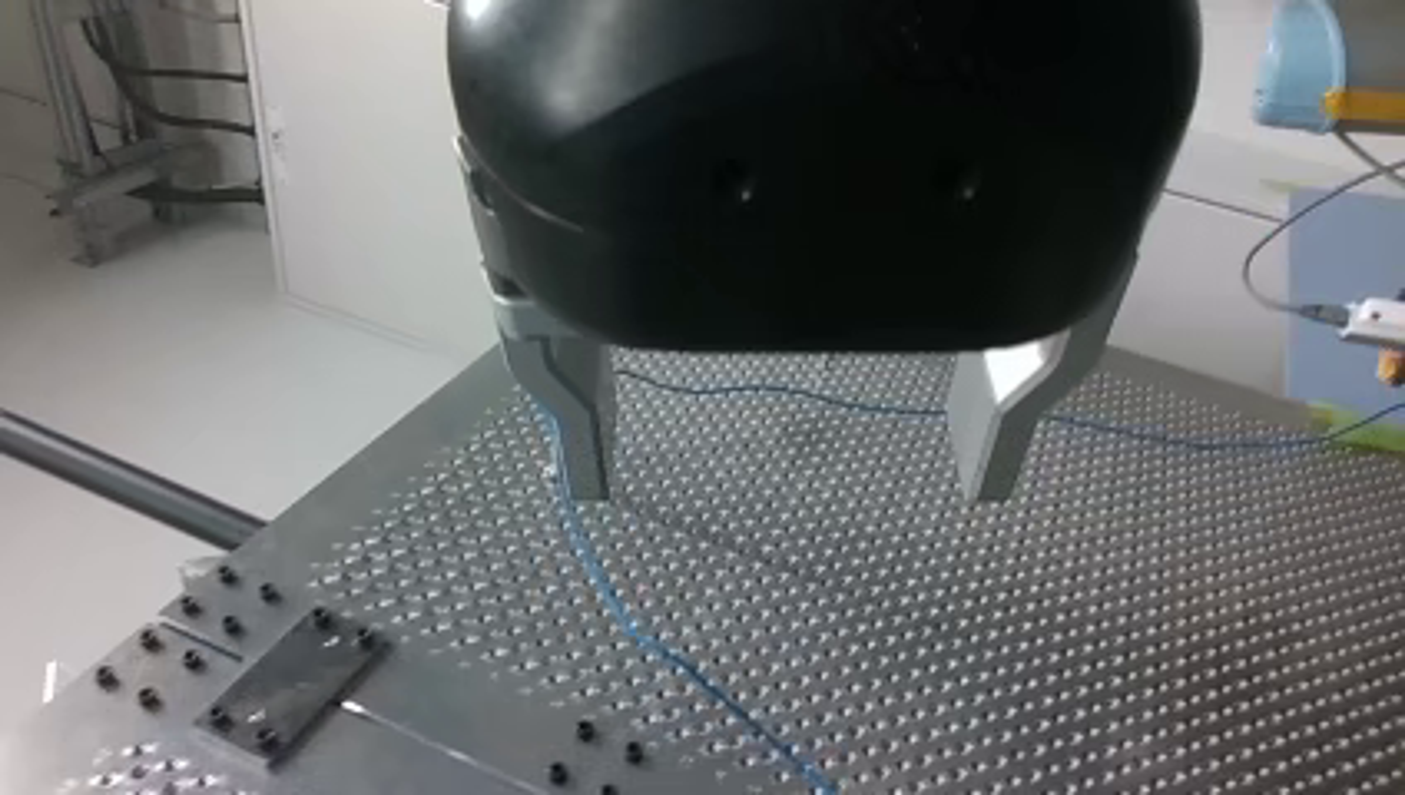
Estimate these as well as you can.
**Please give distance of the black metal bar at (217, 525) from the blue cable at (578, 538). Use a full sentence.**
The actual distance between the black metal bar at (217, 525) and the blue cable at (578, 538) is close to 24.6 centimeters.

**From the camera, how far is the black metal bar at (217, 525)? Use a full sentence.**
As far as I can tell, the black metal bar at (217, 525) is 68.7 centimeters from the camera.

